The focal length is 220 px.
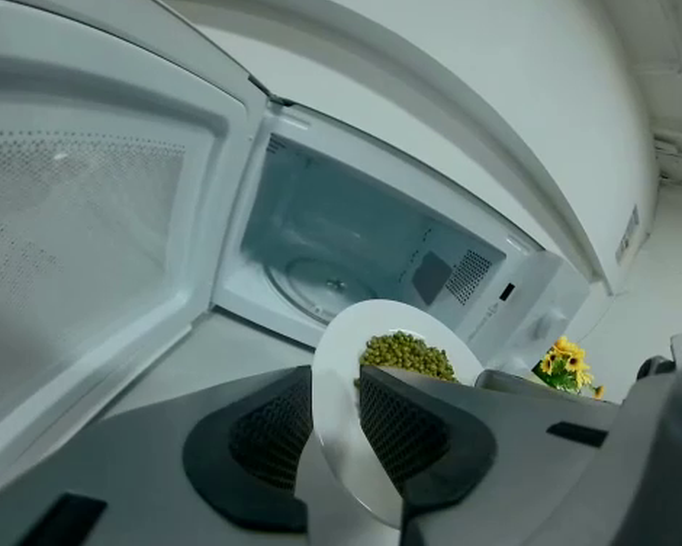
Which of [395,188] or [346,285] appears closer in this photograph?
[395,188]

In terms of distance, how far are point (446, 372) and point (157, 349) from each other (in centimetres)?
24.3

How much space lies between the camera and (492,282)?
232mm

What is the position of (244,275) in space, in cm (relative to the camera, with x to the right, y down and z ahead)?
(-13.0, 0.4, 28.0)

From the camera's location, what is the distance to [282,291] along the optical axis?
0.948ft

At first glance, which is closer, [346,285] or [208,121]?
[208,121]

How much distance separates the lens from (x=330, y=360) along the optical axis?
4.70 inches

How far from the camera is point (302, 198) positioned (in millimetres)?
454

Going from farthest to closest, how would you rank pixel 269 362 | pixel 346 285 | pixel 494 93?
pixel 494 93 → pixel 346 285 → pixel 269 362

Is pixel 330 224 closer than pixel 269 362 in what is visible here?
No

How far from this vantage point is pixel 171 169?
115 millimetres

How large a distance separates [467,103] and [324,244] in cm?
84.0

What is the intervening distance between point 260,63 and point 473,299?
3.136 feet

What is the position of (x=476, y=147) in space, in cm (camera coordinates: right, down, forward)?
(62.4, -56.5, 82.0)

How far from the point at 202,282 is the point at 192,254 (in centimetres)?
3.9

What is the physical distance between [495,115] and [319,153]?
0.919 metres

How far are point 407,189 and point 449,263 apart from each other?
18.5cm

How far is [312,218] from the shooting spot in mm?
474

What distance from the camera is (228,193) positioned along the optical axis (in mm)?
177

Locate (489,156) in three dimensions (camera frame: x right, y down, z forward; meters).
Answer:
(0.709, -0.545, 0.845)

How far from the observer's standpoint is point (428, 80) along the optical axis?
25.59 inches

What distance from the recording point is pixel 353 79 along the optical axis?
0.640 meters

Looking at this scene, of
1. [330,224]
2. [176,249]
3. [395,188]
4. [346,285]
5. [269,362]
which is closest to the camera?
[176,249]
